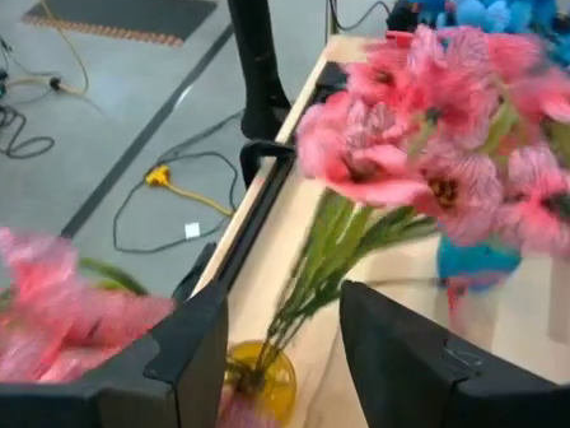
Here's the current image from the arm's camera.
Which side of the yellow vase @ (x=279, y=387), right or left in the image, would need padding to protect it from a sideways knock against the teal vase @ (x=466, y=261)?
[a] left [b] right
[b]
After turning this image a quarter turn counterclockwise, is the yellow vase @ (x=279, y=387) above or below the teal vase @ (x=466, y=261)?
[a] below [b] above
[a]
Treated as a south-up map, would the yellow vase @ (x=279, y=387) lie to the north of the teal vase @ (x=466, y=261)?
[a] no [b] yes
[b]
